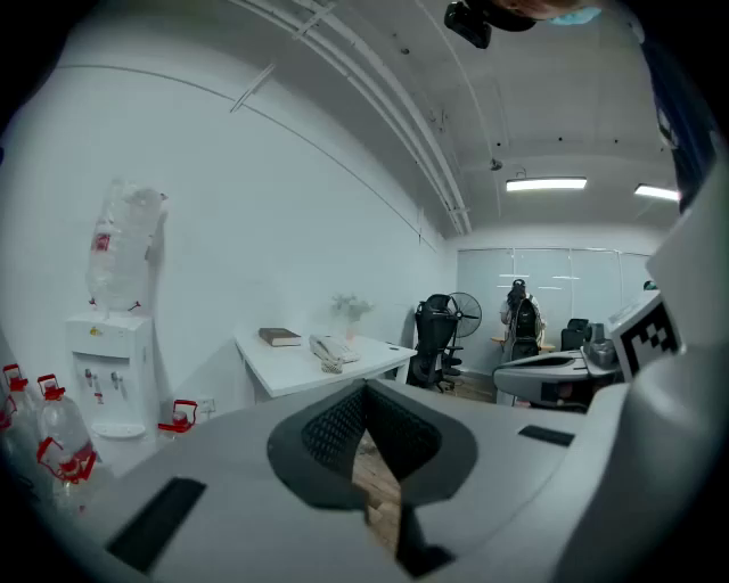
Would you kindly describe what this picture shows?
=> It is a wide fisheye view from a gripper of a white-walled office-like room, with furniture along the wall and someone standing further back.
How much more remote from the camera is the spot at pixel (427,279) than the spot at pixel (363,190) (m)?
=> 1.17 metres
Please report how much more distance separates the camera from the spot at pixel (386,163) than from the spot at pixel (305,237). Answer in m.
=> 0.65 metres
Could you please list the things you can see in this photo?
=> There is a water dispenser, large plastic bottles with red handles, a white table with a book, a telephone and a vase of flowers, a black office chair, a standing fan and a person in the background.
Depth of the pale telephone at pixel (332,351) from the viewer (m)?
=> 0.65 metres
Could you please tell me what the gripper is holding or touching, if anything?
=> Nothing that can be seen.
